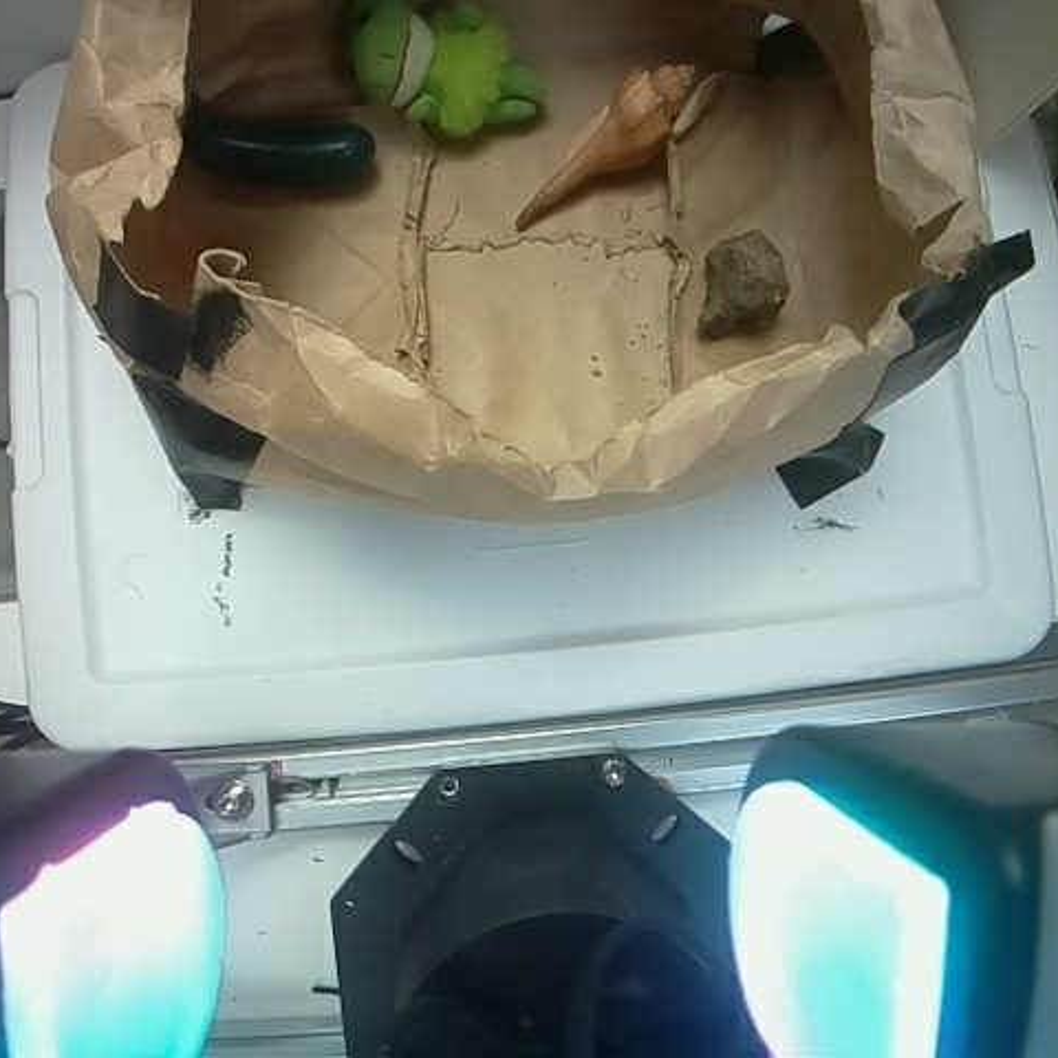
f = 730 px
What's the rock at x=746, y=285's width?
about 30 mm
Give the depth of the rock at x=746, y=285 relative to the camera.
about 266 mm
